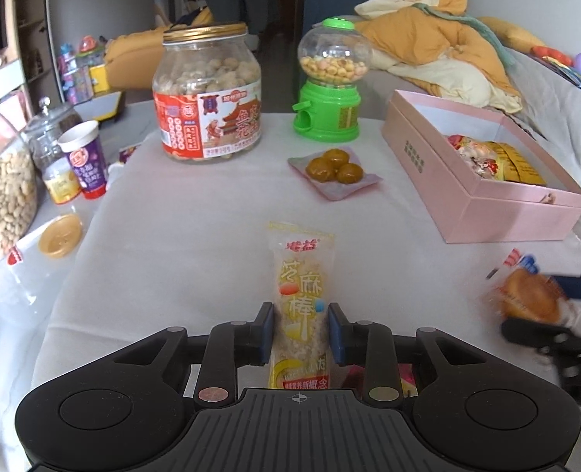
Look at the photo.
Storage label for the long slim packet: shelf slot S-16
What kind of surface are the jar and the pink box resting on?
They are resting on a plain, pale white or grey tabletop.

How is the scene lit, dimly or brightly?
Brightly, with soft light

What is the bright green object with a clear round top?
It is a small dispenser shaped like a gumball machine, with round pieces inside its clear top.

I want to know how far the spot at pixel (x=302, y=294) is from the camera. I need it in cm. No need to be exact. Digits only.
14

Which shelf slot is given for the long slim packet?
Slot S-16

